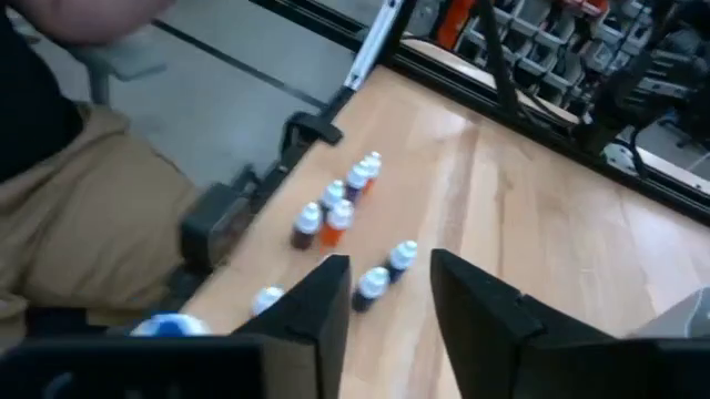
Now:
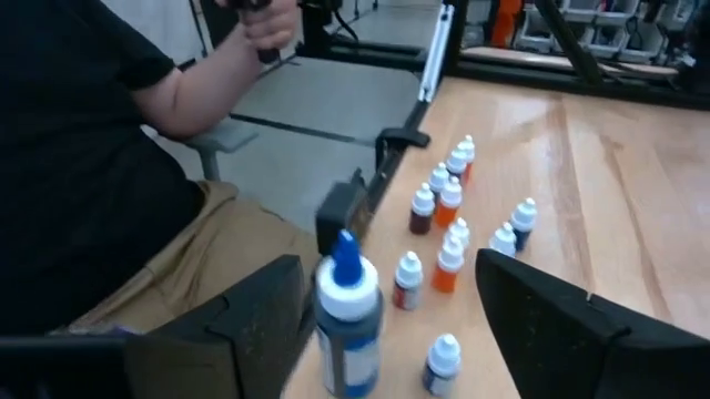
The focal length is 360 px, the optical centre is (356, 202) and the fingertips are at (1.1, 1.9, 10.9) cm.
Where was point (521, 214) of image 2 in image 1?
[401, 254]
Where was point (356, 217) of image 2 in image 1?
[230, 227]
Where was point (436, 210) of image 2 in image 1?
[321, 229]
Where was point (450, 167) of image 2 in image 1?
[350, 183]
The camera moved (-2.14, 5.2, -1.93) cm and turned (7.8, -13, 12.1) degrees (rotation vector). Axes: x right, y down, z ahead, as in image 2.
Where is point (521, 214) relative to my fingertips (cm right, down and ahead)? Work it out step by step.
Same point in image 1: (401, 254)
Lens distortion: small
Without the rotation = (401, 254) rotated by (-7.8, 13, -12.1) degrees = (507, 289)
Disparity in y = 289 − 214 = 75 px
Pixels from centre = 289 − 202 = 87 px
Depth = (focal length × move down − pixels from centre × move ahead) / disparity = (360 × 5.2 − 87 × (-1.93)) / 75 = (1872 − (-167.91)) / 75 = 2039.91 / 75 = 27.2 cm
Right of the camera = (x − centre x) × depth / focal length = (521 − 356) × 27.2 / 360 = 12.5 cm
Down from the camera = (y − centre y) × depth / focal length = (214 − 202) × 27.2 / 360 = 0.9 cm
From the fingertips = (right, down, depth) − fingertips = (12.5, 0.9, 27.2) − (1.1, 1.9, 10.9) = (11.4, -1.0, 16.3) cm
Between the fingers? no
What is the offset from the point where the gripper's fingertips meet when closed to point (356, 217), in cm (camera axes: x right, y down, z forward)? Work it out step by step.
Same point in image 1: (230, 227)
Lens distortion: small
Without the rotation = (230, 227) rotated by (-7.8, 13, -12.1) degrees = (327, 291)
Disparity in y = 291 − 217 = 74 px
Pixels from centre = 291 − 202 = 89 px
Depth = (focal length × move down − pixels from centre × move ahead) / disparity = (360 × 5.2 − 89 × (-1.93)) / 74 = (1872 − (-171.77)) / 74 = 2043.77 / 74 = 27.6 cm
Right of the camera = (x − centre x) × depth / focal length = (356 − 356) × 27.6 / 360 = 0.0 cm
Down from the camera = (y − centre y) × depth / focal length = (217 − 202) × 27.6 / 360 = 1.1 cm
From the fingertips = (right, down, depth) − fingertips = (0.0, 1.1, 27.6) − (1.1, 1.9, 10.9) = (-1.1, -0.8, 16.7) cm
Between the fingers? no
